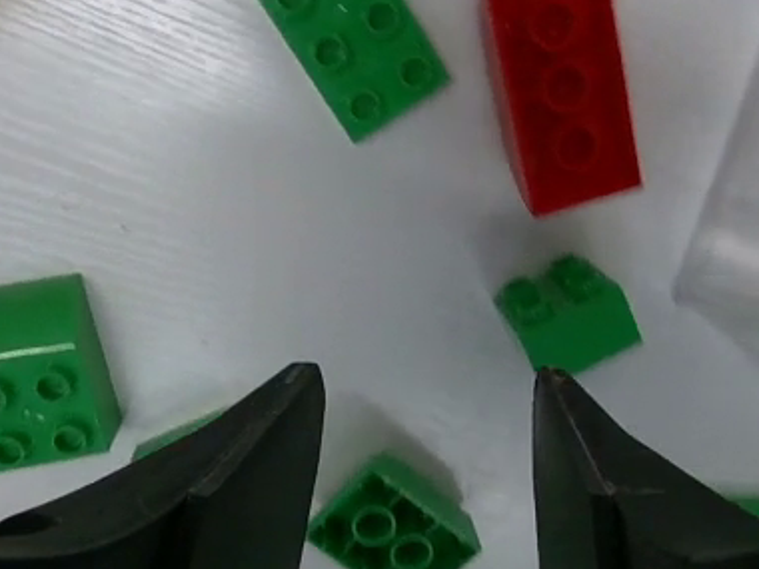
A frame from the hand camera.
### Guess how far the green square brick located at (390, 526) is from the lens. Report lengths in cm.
23.7 cm.

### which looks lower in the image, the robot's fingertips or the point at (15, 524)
The point at (15, 524).

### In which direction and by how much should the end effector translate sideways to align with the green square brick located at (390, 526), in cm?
Left by 1.1 cm.

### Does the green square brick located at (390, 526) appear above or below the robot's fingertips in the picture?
Below.

